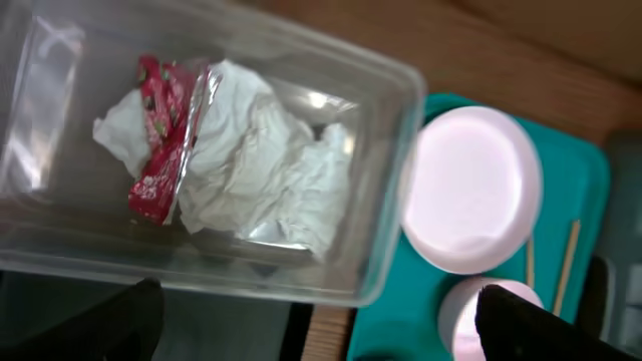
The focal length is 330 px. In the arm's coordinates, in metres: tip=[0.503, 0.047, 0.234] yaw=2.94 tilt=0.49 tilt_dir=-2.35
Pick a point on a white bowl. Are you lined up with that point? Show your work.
White bowl: at (471, 176)
Where the gripper would land: (256, 208)
Offset right in the picture ≈ 0.247 m
Offset up in the picture ≈ 0.028 m
Picture right, in the arm's axes = (cos(yaw), sin(yaw)) = (cos(2.94), sin(2.94)) = (-0.980, 0.200)
Picture up, in the arm's axes = (-sin(yaw), cos(yaw)) = (-0.200, -0.980)
Move = offset right × picture right + offset up × picture up = 0.247 × (-0.980, 0.200) + 0.028 × (-0.200, -0.980) = (-0.248, 0.022) m
New position = tip + move = (0.503, 0.047) + (-0.248, 0.022) = (0.255, 0.069) m
Length of the move = √((-0.248)² + 0.022²) = 0.249 m
Lined up (within 0.02 m)? 0.249 ≥ 0.02, so no
